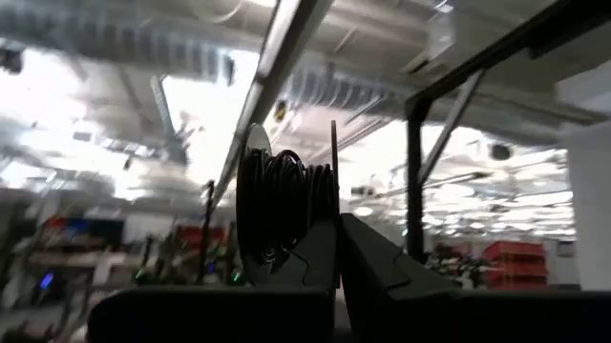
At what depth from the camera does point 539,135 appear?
10.989 feet

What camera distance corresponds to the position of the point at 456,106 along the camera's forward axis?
693 mm

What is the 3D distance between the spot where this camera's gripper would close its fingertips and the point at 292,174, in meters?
0.025

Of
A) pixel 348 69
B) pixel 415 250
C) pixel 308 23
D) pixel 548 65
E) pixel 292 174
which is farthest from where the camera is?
pixel 548 65

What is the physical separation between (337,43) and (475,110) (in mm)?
1691

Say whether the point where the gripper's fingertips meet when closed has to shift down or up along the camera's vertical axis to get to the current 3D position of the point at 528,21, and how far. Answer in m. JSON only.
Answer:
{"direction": "up", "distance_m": 0.275}

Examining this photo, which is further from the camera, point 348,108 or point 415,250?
point 348,108

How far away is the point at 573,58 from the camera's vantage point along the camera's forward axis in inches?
115.10

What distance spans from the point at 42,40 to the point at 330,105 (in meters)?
2.280

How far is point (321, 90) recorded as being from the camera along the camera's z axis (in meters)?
2.668

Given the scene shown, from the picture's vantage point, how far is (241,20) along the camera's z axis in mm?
2373

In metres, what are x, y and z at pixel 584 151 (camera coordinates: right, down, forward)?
(2.768, -0.231, 3.055)

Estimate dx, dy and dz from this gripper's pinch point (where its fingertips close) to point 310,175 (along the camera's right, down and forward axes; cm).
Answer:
(-0.9, -1.8, 0.4)

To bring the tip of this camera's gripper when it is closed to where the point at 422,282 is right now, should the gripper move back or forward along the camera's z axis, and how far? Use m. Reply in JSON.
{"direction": "back", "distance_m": 0.050}

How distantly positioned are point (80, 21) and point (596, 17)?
2819mm

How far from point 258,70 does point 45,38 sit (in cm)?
173.8

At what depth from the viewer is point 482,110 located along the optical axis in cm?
326.9

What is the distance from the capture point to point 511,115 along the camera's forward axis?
10.815 feet

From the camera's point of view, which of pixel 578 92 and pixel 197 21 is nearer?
pixel 197 21

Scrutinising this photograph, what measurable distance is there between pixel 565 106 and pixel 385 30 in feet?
6.879

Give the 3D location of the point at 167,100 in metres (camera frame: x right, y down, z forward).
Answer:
(-1.652, -0.871, 3.637)

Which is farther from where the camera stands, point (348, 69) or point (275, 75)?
point (348, 69)

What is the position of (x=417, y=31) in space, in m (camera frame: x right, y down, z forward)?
(0.879, -1.136, 2.451)

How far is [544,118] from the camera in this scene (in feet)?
10.455

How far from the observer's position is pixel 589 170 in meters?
3.008

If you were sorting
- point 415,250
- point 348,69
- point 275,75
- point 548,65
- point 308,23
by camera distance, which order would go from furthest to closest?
point 548,65
point 348,69
point 275,75
point 308,23
point 415,250

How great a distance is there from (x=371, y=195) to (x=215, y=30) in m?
3.532
